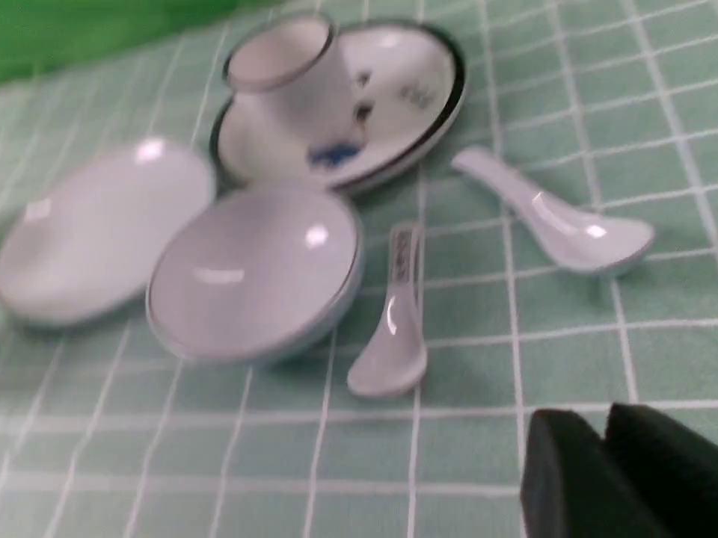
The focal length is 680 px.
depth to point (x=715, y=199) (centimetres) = 31.9
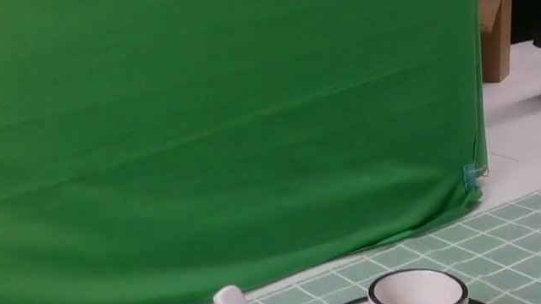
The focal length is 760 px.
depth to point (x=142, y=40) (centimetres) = 68.3
